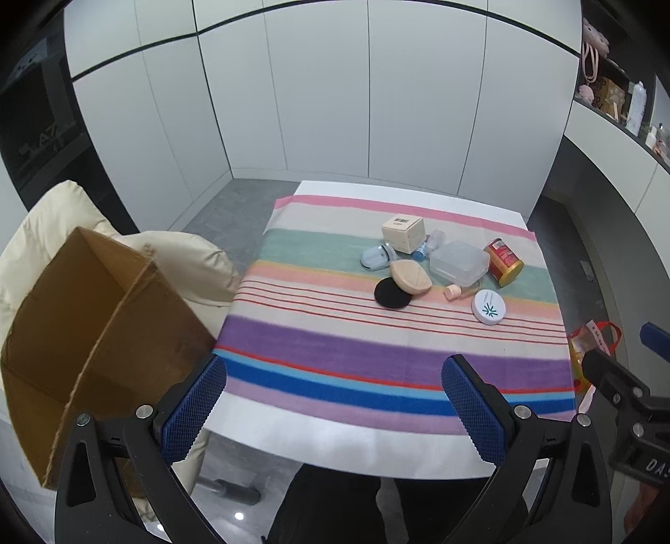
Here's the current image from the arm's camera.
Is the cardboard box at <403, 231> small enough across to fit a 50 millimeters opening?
no
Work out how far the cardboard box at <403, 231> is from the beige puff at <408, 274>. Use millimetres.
approx. 69 millimeters
